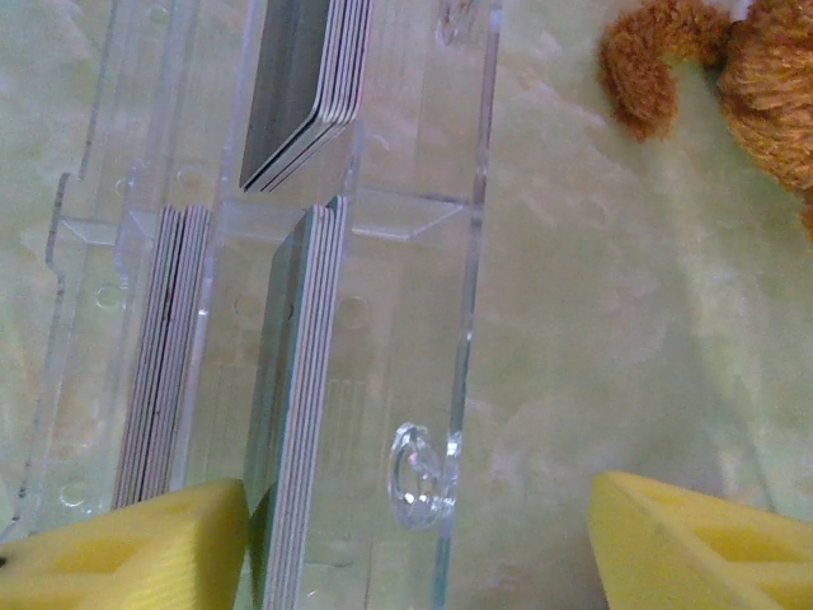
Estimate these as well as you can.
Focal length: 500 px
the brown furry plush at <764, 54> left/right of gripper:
right
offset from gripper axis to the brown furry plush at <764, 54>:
right 11 cm / up 8 cm
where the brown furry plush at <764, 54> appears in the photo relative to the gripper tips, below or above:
above
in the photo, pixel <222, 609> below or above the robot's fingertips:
below
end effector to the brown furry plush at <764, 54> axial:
11 cm
